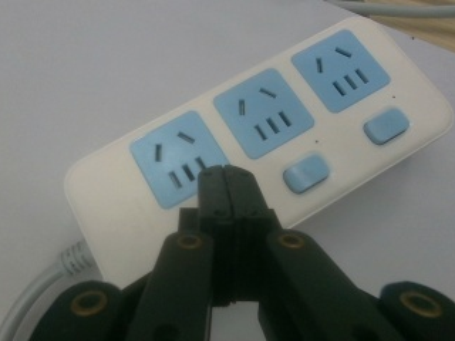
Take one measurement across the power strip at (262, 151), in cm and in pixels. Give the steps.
Real span ≈ 16.3 cm
Opposite edges: (90, 243), (418, 69)
Span in pixels = √((418 − 90)² + (243 − 69)²) = 371 px
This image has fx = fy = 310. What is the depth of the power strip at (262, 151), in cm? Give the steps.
Depth = focal length × real span ÷ span in pixels = 310 × 16.3 ÷ 371 = 13.6 cm
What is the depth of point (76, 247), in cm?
13.3
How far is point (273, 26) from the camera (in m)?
0.184
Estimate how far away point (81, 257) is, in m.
0.131
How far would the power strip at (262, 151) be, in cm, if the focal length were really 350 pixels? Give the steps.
Depth = focal length × real span ÷ span in pixels = 350 × 16.3 ÷ 371 = 15.4 cm
